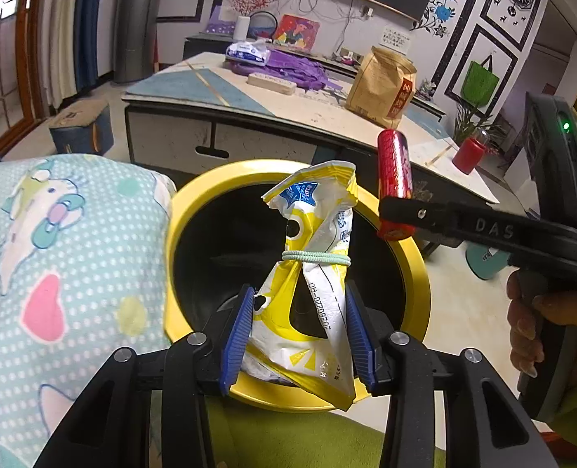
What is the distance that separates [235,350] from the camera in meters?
0.080

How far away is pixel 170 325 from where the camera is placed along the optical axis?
0.489 ft

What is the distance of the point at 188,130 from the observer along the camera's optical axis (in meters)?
0.633

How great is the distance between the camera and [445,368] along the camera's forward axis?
0.202ft

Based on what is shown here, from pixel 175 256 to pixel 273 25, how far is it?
2061 mm

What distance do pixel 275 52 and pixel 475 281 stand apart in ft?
4.588

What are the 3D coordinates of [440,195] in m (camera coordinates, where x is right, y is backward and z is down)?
(0.474, -0.685, -0.119)

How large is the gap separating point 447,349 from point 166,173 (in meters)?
1.158

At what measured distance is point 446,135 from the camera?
0.995m

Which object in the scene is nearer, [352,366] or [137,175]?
[352,366]

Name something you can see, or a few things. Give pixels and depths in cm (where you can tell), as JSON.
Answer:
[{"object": "candy tube", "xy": [394, 170], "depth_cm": 18.2}, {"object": "yellow-rimmed bin", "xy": [180, 225], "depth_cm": 22.0}, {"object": "cartoon-print blanket", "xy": [56, 257]}, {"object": "green cushion", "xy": [302, 454]}]

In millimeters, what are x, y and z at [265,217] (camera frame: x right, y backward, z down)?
(-30, -333, -22)

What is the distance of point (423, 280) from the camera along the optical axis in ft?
0.749

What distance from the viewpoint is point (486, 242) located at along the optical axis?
93 mm

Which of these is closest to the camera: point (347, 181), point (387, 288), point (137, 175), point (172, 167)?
point (347, 181)

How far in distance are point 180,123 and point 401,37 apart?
1.866m

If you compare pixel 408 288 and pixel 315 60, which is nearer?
pixel 408 288

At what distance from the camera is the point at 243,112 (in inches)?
22.80
